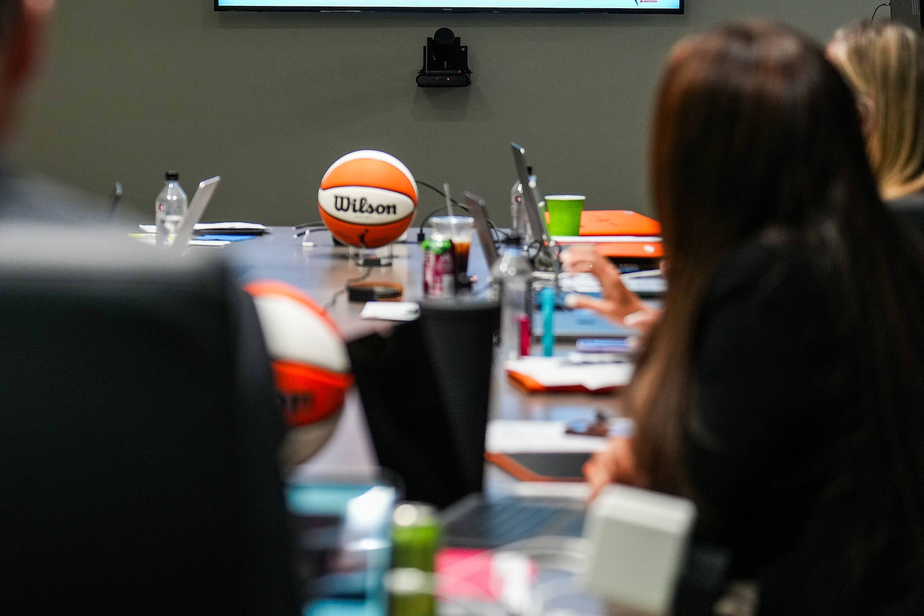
In terms of distance to the camera, between the plastic water bottle at (512, 302) and the wilson basketball at (302, 366) the larger belongs to the plastic water bottle.
In the real world, the longest dimension of the wilson basketball at (302, 366) is about 0.8 ft.
Along the camera's viewing axis, the open laptop at (483, 228) is 12.1 ft out.
Taking depth into account, the plastic water bottle at (512, 302) and the wilson basketball at (302, 366) are 2.4 ft apart.
